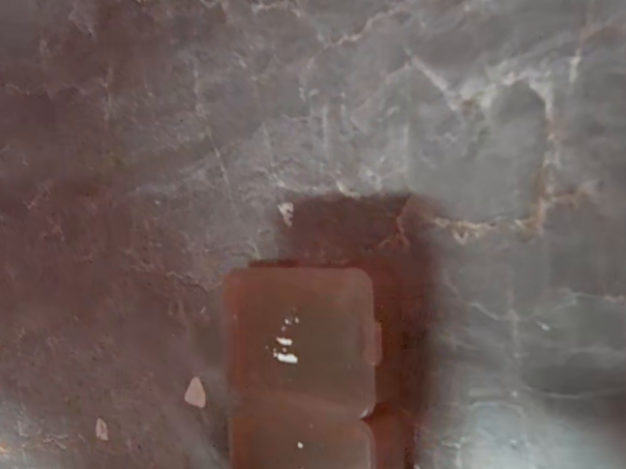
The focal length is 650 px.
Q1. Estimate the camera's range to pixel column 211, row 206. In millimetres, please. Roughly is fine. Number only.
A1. 183

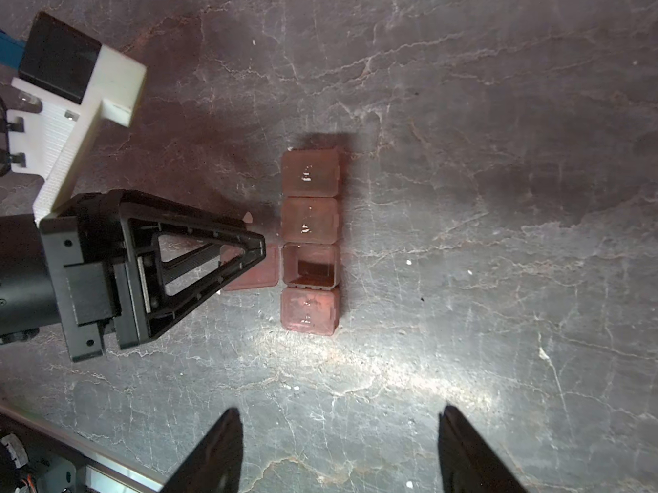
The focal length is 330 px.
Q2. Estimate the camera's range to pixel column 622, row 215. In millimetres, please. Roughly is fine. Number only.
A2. 180

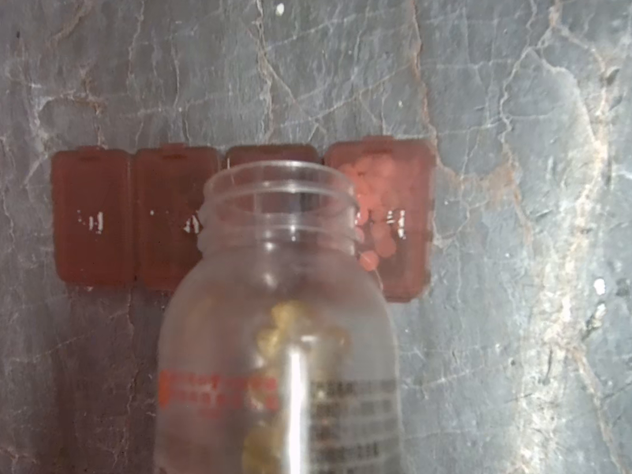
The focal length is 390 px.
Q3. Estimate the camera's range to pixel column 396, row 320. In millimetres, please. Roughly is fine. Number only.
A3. 128

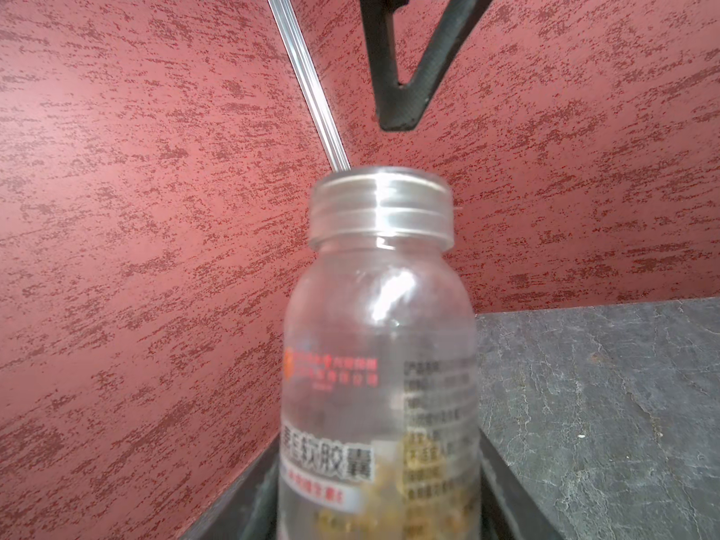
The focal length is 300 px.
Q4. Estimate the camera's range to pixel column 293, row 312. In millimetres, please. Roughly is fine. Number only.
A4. 73

